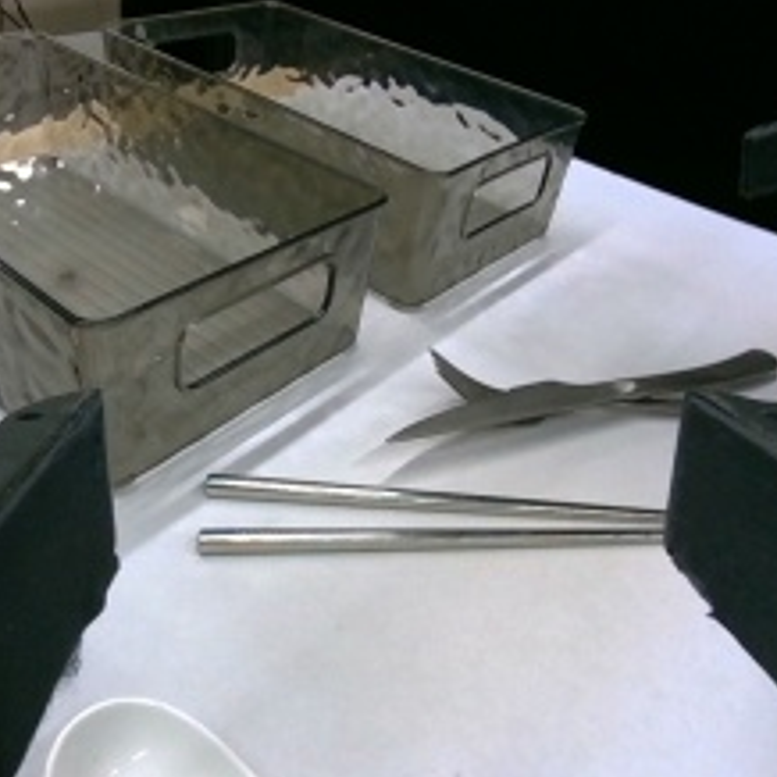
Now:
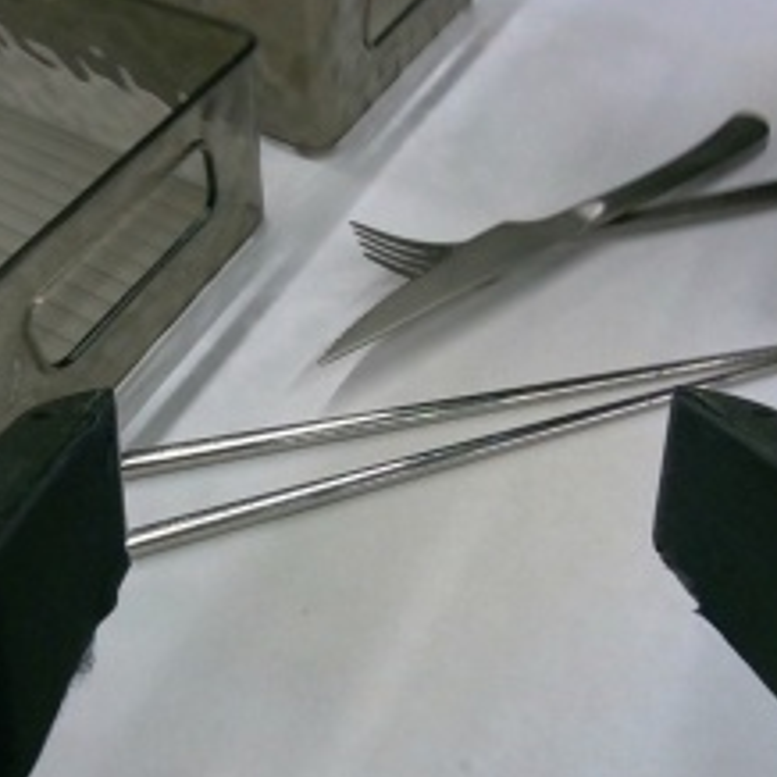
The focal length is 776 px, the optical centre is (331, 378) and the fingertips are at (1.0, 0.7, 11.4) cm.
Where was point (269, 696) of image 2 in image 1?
[297, 683]
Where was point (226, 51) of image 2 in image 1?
[363, 201]
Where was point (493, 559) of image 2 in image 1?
[506, 622]
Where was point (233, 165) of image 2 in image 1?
[346, 288]
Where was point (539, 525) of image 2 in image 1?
[550, 606]
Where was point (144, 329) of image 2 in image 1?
[247, 392]
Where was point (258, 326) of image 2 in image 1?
[336, 414]
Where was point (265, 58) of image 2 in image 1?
[383, 228]
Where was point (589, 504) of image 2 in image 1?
[596, 600]
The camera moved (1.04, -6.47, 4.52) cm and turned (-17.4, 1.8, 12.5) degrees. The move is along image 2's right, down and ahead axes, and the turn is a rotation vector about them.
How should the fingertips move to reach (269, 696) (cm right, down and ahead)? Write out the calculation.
Same point in image 1: (297, 683)
Lens distortion: small
Corrected for the turn = (297, 683) rotated by (17.4, -1.8, -12.5) degrees = (313, 438)
Disparity in y = 438 - 696 = -258 px
Pixels from centre = 438 - 378 = 60 px
Depth = (focal length * move down - pixels from centre * move ahead) / disparity = (776 * (-6.47) - 60 * 4.52) / (-258) = (-5020.72 - 271.2) / (-258) = -5291.92 / (-258) = 20.5 cm
Right of the camera = (x - centre x) * depth / focal length = (269 - 331) * 20.5 / 776 = -1.6 cm
Down from the camera = (y - centre y) * depth / focal length = (696 - 378) * 20.5 / 776 = 8.4 cm
From the fingertips = (right, down, depth) - fingertips = (-1.6, 8.4, 20.5) - (1.0, 0.7, 11.4) = (-2.6, 7.7, 9.1) cm
If I closed now, would that point be between the fingertips? no
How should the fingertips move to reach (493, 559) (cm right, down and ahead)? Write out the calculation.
Same point in image 1: (506, 622)
Lens distortion: small
Corrected for the turn = (506, 622) rotated by (17.4, -1.8, -12.5) degrees = (496, 341)
Disparity in y = 341 - 559 = -218 px
Pixels from centre = 341 - 378 = -37 px
Depth = (focal length * move down - pixels from centre * move ahead) / disparity = (776 * (-6.47) - (-37) * 4.52) / (-218) = (-5020.72 - (-167.24)) / (-218) = -4853.48 / (-218) = 22.3 cm
Right of the camera = (x - centre x) * depth / focal length = (493 - 331) * 22.3 / 776 = 4.7 cm
Down from the camera = (y - centre y) * depth / focal length = (559 - 378) * 22.3 / 776 = 5.2 cm
From the fingertips = (right, down, depth) - fingertips = (4.7, 5.2, 22.3) - (1.0, 0.7, 11.4) = (3.7, 4.5, 10.9) cm
If I closed now, would that point be between the fingertips? no
